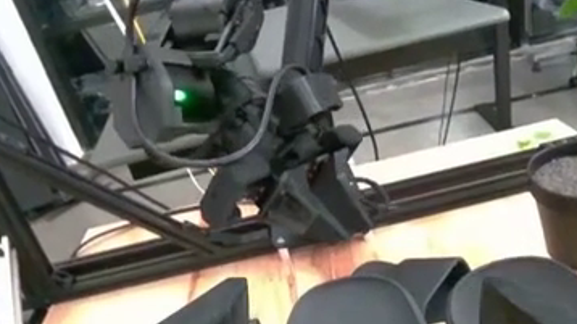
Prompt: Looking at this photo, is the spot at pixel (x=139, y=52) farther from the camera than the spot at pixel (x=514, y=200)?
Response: no

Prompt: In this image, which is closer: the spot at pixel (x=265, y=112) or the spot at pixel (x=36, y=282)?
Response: the spot at pixel (x=265, y=112)

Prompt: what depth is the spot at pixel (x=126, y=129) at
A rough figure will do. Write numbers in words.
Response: forty-three centimetres

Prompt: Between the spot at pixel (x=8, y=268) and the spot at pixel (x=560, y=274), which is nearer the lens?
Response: the spot at pixel (x=560, y=274)

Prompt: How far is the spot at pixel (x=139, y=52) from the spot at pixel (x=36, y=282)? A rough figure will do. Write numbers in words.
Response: thirty-nine centimetres

